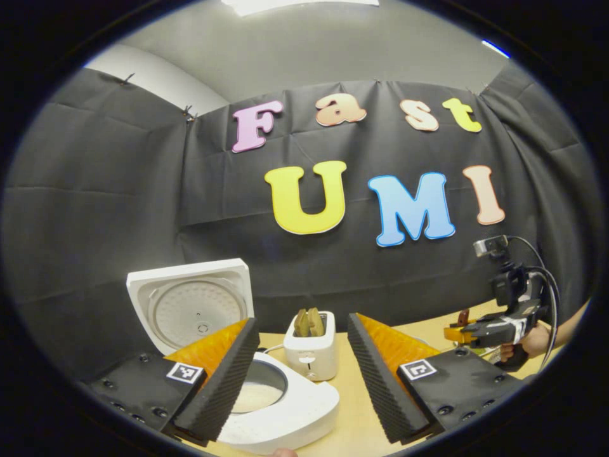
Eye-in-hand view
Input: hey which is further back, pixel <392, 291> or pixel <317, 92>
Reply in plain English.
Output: Pixel <317, 92>, I'd say.
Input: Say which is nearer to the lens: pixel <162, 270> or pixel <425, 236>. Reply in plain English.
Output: Pixel <162, 270>.
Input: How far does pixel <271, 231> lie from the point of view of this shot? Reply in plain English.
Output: It's roughly 83.4 cm from the lens.
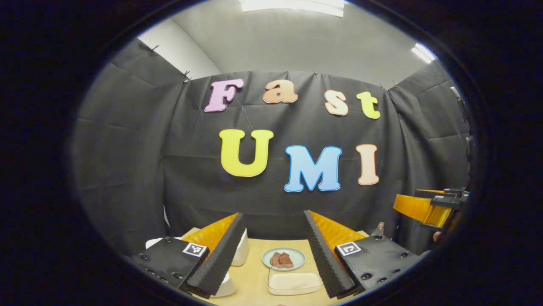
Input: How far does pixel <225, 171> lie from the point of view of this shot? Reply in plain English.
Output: It's roughly 80.2 cm from the lens.
